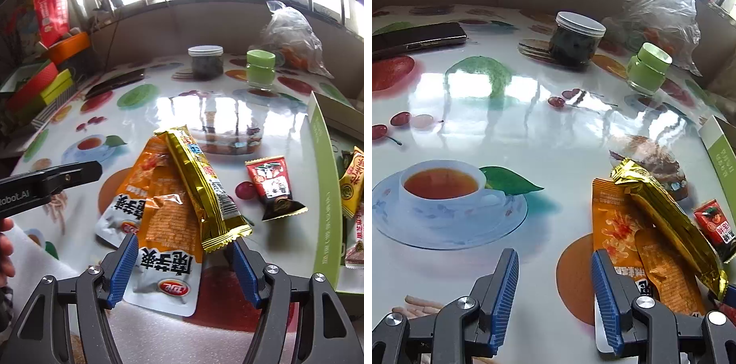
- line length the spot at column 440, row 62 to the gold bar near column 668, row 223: 280 mm
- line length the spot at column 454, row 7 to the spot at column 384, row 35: 198 mm
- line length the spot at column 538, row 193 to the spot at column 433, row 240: 79 mm
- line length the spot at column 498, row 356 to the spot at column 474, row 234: 73 mm
